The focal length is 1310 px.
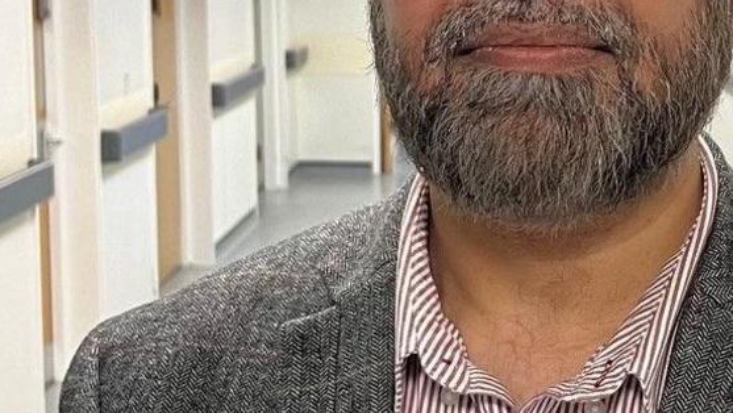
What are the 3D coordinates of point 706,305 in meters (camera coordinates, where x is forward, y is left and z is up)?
(1.00, -0.26, -0.08)

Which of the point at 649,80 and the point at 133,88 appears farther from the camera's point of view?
the point at 133,88

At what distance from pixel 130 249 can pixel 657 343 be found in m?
5.53

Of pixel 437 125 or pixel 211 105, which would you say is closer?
pixel 437 125

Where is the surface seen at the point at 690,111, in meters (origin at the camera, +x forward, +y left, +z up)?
(1.00, -0.25, 0.07)

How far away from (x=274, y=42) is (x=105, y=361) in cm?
974

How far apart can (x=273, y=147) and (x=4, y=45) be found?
19.9ft

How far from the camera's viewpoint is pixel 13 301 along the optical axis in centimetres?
476

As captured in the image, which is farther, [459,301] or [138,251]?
[138,251]

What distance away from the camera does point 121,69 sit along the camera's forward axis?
611 centimetres

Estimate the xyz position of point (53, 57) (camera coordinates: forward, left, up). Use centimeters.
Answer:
(550, 124, 61)

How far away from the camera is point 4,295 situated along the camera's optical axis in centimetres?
466

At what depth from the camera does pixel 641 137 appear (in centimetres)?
97

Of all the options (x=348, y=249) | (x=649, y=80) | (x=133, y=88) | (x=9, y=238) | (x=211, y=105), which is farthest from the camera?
(x=211, y=105)

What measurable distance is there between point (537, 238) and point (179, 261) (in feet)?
22.4

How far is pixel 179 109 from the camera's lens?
7.60 meters

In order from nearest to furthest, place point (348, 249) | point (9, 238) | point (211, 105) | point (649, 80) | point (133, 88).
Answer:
1. point (649, 80)
2. point (348, 249)
3. point (9, 238)
4. point (133, 88)
5. point (211, 105)

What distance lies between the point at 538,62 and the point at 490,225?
0.15 metres

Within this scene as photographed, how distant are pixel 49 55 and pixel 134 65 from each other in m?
0.86

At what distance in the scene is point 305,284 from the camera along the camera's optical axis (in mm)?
1113

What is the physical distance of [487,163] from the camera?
3.24ft

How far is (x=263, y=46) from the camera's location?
1047 centimetres

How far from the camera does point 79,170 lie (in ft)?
18.7
